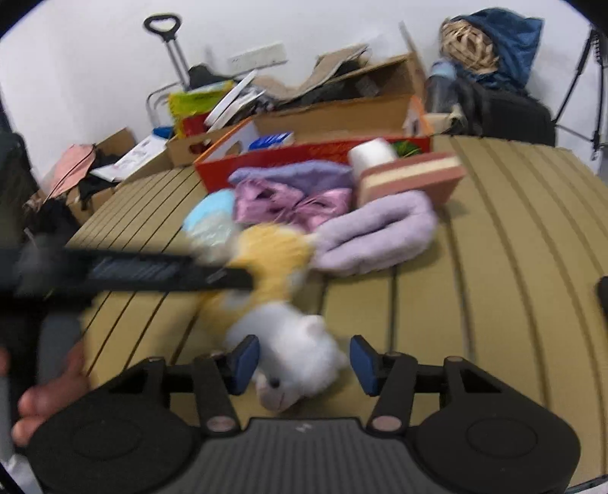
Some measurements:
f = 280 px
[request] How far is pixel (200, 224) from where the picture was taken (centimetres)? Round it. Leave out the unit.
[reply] 27
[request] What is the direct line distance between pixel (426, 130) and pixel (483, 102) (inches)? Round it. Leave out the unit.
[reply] 9
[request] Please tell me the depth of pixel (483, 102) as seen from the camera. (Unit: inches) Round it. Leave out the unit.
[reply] 14
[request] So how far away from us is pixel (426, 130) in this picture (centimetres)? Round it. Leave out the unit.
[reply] 28
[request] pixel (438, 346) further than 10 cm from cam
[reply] yes
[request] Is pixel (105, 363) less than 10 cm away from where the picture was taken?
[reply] no
